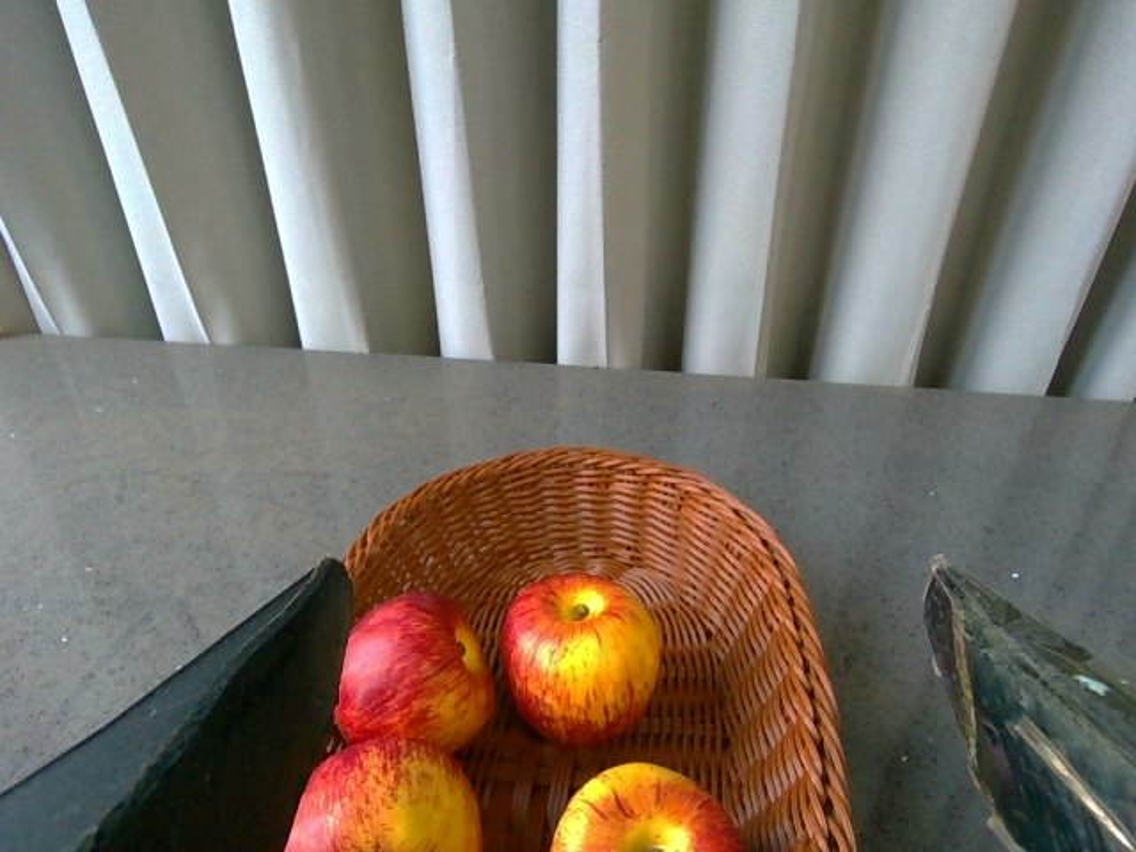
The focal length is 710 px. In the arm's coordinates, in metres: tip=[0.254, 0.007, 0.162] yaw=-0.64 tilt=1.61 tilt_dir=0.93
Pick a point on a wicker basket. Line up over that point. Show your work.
Wicker basket: at (742, 705)
Where the gripper would land: below the image
Gap right in the image ~ 0.078 m
Gap up in the image ~ 0.149 m
Image right, in the arm's axes = (cos(yaw), sin(yaw)) = (cos(-0.64), sin(-0.64)) = (0.802, -0.597)
Image up, in the arm's axes = (-sin(yaw), cos(yaw)) = (0.597, 0.802)
Move = gap right * image right + gap up * image up = 0.078 * (0.802, -0.597) + 0.149 * (0.597, 0.802) = (0.152, 0.073) m
Target = tip + move = (0.254, 0.007) + (0.152, 0.073) = (0.406, 0.080) m
Distance to move = sqrt(0.152**2 + 0.073**2) = 0.169 m
Lined up before moving (within 0.02 m)? 0.169 >= 0.02, so no
